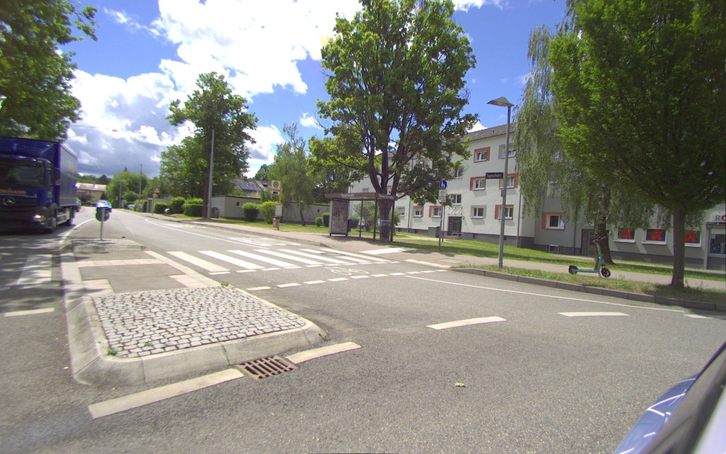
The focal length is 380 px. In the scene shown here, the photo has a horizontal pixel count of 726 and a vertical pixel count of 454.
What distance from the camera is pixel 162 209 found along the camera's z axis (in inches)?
2436

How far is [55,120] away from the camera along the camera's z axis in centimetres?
2219

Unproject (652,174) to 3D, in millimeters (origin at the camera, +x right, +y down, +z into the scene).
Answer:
(7150, -1121, 9108)

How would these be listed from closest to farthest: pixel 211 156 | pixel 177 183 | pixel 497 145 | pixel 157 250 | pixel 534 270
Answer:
pixel 534 270, pixel 157 250, pixel 497 145, pixel 211 156, pixel 177 183

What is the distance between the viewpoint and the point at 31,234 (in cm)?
1520

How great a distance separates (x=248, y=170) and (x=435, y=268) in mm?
35486

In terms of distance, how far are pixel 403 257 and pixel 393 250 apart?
6.01 feet

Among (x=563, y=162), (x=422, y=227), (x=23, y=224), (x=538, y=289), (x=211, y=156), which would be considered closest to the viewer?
(x=538, y=289)

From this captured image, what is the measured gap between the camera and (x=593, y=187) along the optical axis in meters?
18.8

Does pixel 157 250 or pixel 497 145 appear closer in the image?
pixel 157 250

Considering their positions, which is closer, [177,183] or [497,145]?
[497,145]

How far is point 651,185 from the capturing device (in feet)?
30.3

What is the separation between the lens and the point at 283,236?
19973mm

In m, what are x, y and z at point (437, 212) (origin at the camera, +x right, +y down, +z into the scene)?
(9.16, -1.13, 43.31)

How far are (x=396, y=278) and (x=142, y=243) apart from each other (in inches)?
404

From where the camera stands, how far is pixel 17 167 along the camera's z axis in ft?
53.3

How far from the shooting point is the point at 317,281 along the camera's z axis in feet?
27.2

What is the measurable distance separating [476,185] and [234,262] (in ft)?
105

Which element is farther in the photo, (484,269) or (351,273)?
(484,269)

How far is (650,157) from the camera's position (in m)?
9.45

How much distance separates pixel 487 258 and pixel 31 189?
60.1 feet

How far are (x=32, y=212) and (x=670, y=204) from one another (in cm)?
2197

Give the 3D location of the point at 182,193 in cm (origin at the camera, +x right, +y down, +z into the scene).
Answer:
(-2666, -432, 5710)
